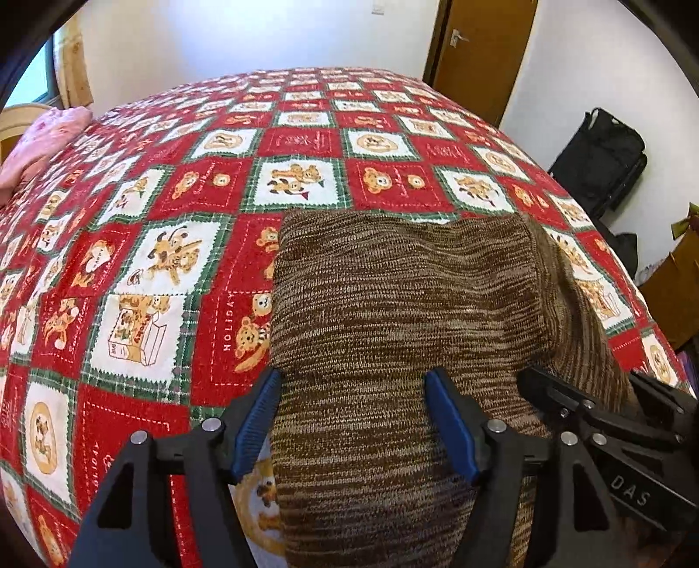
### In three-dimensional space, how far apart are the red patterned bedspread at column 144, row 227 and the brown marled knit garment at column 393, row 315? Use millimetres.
201

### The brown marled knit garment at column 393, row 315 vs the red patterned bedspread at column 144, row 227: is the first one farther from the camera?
No.

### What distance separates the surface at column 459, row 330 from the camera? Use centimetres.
12.1

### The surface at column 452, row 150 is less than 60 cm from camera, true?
Yes.

